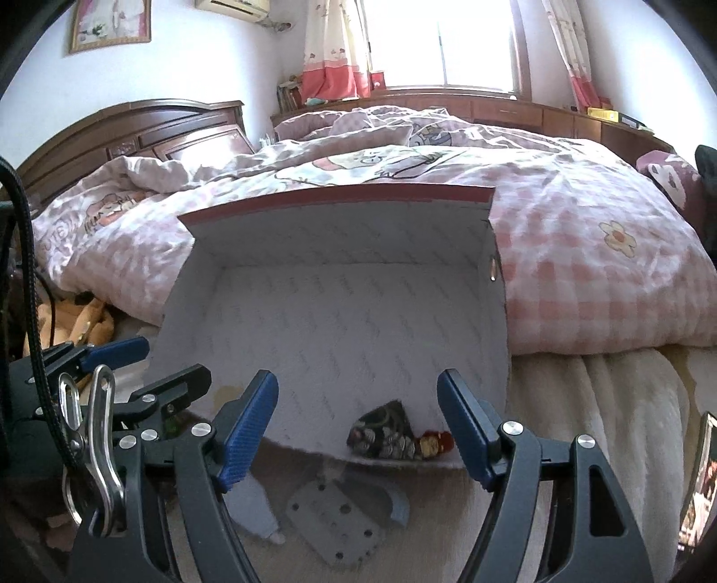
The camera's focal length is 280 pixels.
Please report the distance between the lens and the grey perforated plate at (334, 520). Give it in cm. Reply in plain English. Around 13.6 centimeters.
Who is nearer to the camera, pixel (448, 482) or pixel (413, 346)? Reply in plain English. Pixel (448, 482) sits closer.
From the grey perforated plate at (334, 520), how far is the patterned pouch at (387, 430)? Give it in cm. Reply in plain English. Estimated: 7.4 centimeters.
